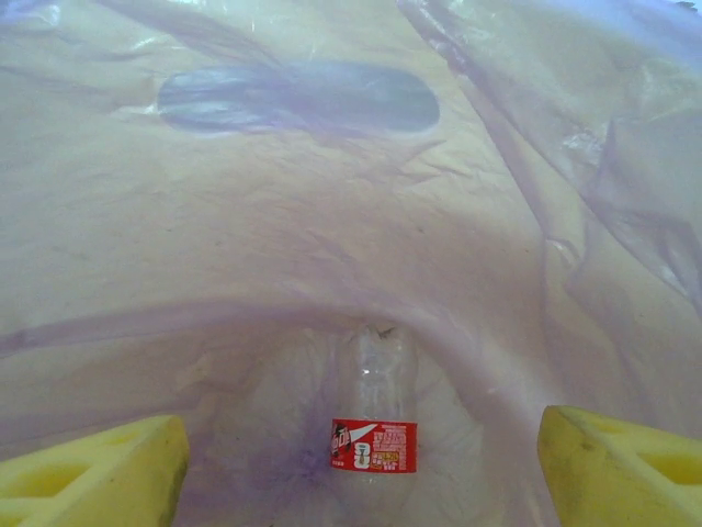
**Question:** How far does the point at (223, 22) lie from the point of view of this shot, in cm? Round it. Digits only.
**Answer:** 10

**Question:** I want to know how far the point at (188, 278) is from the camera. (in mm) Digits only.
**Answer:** 213

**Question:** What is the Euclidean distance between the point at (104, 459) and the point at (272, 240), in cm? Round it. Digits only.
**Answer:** 15

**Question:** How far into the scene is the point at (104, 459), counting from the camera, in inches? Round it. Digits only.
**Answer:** 3

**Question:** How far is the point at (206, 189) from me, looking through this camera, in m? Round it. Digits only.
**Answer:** 0.17

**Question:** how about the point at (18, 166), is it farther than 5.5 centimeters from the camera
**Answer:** Yes.

